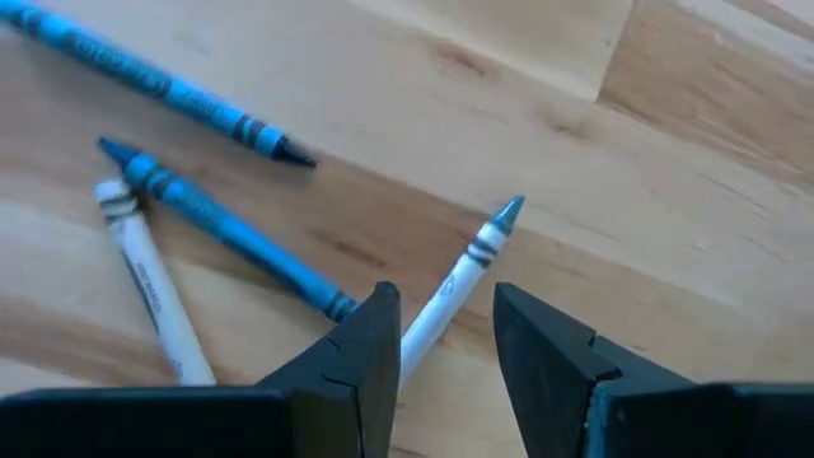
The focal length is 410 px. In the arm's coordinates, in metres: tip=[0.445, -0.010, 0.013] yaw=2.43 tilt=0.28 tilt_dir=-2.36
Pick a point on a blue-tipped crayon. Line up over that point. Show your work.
Blue-tipped crayon: at (41, 24)
Spot straight below the gripper: (449, 286)
Error right in the picture ≈ -0.108 m
Error up in the picture ≈ 0.072 m
Picture right, in the arm's axes = (cos(yaw), sin(yaw)) = (cos(2.43), sin(2.43)) = (-0.757, 0.653)
Picture up, in the arm's axes = (-sin(yaw), cos(yaw)) = (-0.653, -0.757)
Move = error right · picture right + error up · picture up = -0.108 · (-0.757, 0.653) + 0.072 · (-0.653, -0.757) = (0.035, -0.125) m
New position = tip + move = (0.445, -0.010) + (0.035, -0.125) = (0.480, -0.135) m
Length of the move = √(0.035² + (-0.125)²) = 0.130 m
Already lined up (within 0.02 m)? 0.130 ≥ 0.02, so no
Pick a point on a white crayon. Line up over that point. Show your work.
White crayon: at (115, 195)
Spot straight below the gripper: (449, 286)
Error right in the picture ≈ -0.092 m
Error up in the picture ≈ 0.027 m
Picture right, in the arm's axes = (cos(yaw), sin(yaw)) = (cos(2.43), sin(2.43)) = (-0.757, 0.653)
Picture up, in the arm's axes = (-sin(yaw), cos(yaw)) = (-0.653, -0.757)
Move = error right · picture right + error up · picture up = -0.092 · (-0.757, 0.653) + 0.027 · (-0.653, -0.757) = (0.052, -0.081) m
New position = tip + move = (0.445, -0.010) + (0.052, -0.081) = (0.497, -0.091) m
Length of the move = √(0.052² + (-0.081)²) = 0.096 m
Already lined up (within 0.02 m)? 0.096 ≥ 0.02, so no
